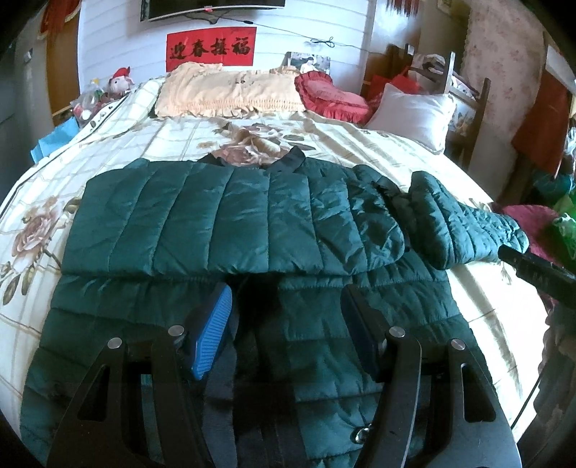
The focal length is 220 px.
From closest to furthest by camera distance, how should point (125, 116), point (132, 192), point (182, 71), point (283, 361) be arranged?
point (283, 361), point (132, 192), point (125, 116), point (182, 71)

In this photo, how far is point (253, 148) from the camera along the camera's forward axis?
16.87 inches

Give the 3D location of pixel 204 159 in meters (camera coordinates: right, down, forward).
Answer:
(-0.128, -0.121, 0.322)

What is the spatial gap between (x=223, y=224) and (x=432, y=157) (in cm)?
71.0

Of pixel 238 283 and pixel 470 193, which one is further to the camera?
pixel 470 193

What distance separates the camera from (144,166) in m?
0.280

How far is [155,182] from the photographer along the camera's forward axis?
8.53 inches

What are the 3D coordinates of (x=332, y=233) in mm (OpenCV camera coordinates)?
(46, -2, 211)

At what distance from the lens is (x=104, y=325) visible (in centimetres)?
12.6

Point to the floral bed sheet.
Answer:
[151,148]

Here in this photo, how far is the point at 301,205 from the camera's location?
231 millimetres

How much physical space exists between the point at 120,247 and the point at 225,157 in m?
0.282

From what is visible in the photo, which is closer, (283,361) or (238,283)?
(283,361)

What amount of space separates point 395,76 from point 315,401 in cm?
132.2

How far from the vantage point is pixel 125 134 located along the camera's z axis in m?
0.507

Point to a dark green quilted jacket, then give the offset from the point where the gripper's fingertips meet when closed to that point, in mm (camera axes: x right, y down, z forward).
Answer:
(223, 223), offset (-53, -45, 58)

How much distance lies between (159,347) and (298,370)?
10.3 centimetres

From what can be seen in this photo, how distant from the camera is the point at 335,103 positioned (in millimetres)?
813

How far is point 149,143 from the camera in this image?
447 millimetres
